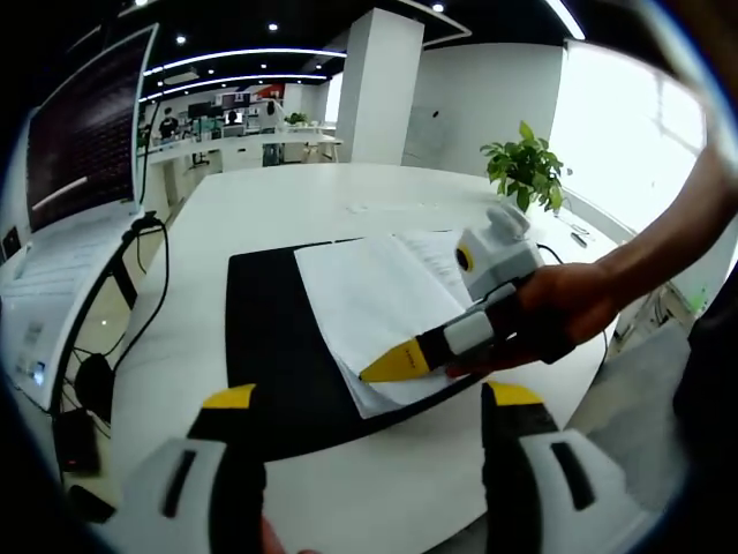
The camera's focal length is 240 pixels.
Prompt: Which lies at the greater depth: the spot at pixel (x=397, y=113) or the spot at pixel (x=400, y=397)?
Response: the spot at pixel (x=397, y=113)

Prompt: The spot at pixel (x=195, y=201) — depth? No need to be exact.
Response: approx. 0.6 meters

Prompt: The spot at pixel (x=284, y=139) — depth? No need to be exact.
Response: approx. 2.1 meters

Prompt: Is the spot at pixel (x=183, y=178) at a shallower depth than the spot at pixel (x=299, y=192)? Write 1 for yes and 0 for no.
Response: 0

